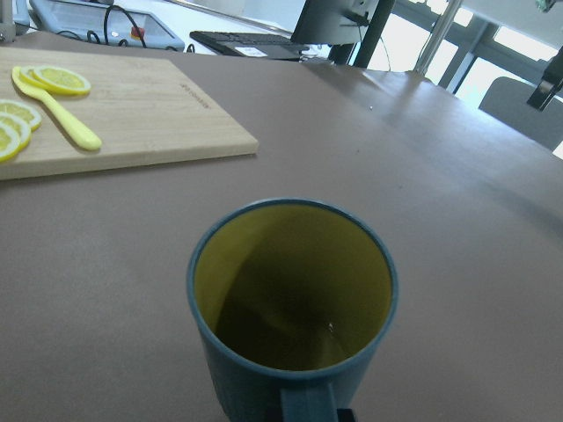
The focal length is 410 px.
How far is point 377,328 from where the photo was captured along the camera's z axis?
166mm

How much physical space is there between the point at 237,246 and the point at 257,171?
1.010ft

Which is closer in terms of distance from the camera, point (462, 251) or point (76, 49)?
point (462, 251)

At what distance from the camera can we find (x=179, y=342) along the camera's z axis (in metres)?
0.274

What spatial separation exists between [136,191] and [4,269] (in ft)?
0.444

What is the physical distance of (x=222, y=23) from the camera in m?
1.404

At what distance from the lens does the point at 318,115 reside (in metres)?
0.720

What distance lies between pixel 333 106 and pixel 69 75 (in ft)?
1.539

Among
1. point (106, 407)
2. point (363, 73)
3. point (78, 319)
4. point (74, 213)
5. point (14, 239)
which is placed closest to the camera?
point (106, 407)

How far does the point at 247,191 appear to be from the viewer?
0.448 m

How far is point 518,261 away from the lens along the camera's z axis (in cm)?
53.8

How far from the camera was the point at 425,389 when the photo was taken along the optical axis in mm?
314

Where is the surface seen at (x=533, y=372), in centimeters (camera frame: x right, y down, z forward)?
(23.0, 14.6, 37.3)

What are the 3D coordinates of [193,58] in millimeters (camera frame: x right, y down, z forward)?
(-155, -273, 721)

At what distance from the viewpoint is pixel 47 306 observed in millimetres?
261

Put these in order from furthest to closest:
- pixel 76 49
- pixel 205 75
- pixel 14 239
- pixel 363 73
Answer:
pixel 363 73 > pixel 205 75 > pixel 76 49 > pixel 14 239

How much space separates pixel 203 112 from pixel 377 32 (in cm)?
76.4

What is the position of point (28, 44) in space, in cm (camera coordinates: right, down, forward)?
(-33.4, -22.3, 53.6)

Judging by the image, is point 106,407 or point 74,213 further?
point 74,213

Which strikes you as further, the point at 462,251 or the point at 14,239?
the point at 462,251

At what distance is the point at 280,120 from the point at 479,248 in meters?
0.341

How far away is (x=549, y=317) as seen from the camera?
45.6cm

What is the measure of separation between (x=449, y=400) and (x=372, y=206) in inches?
10.16
